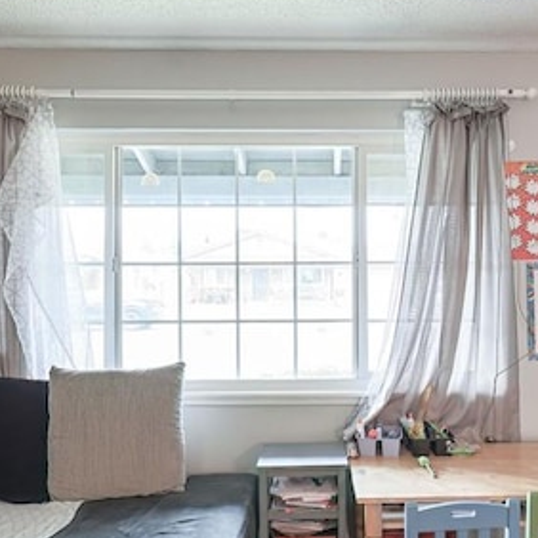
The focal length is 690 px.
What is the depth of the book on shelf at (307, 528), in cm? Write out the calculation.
Edge pixels: (271, 529), (336, 527)
Actual size ≈ 26.5 cm
Size in the image = sqrt((336 - 271)^2 + (529 - 527)^2) = 65 px
Distance from the camera = focal length * actual size / size in the image = 690 * 26.5 / 65 = 281.3 cm
